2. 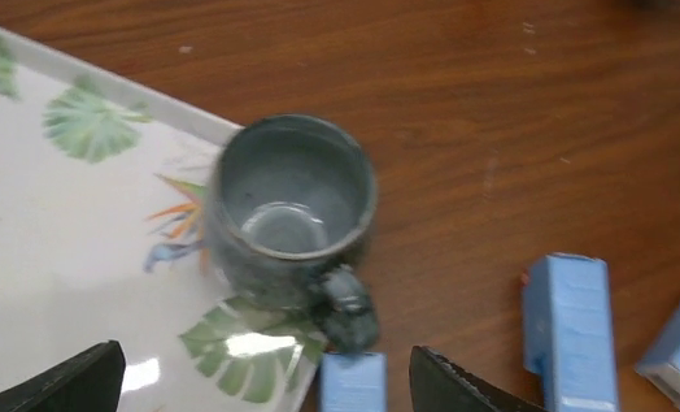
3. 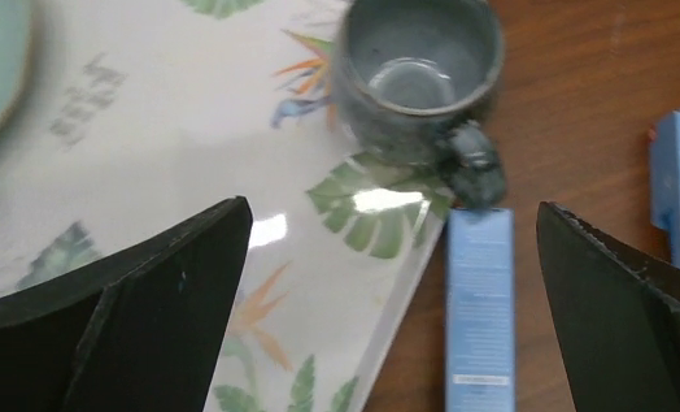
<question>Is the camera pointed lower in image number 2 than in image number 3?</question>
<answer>no</answer>
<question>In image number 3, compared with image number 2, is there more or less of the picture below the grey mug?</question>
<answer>more</answer>
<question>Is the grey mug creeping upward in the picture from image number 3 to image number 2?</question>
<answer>no</answer>
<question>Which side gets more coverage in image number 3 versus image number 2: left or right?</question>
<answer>left</answer>
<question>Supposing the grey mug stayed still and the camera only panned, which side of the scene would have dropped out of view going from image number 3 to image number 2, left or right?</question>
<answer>left</answer>
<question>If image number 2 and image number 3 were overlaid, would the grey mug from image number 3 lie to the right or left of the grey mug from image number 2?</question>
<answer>right</answer>
